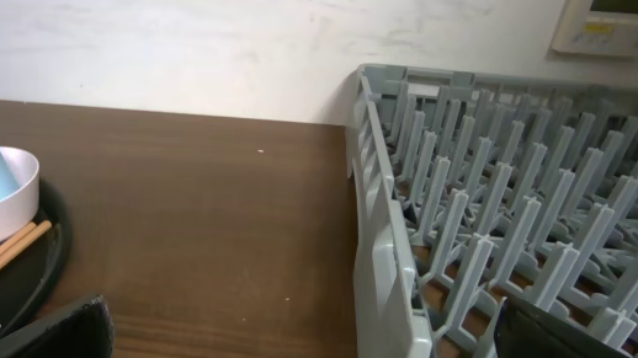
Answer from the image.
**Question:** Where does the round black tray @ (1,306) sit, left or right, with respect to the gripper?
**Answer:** left

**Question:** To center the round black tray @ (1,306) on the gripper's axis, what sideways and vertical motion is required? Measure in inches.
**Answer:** left by 8.7 inches; down by 5.7 inches

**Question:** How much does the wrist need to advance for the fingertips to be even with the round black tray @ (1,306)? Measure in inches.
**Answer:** approx. 6.0 inches

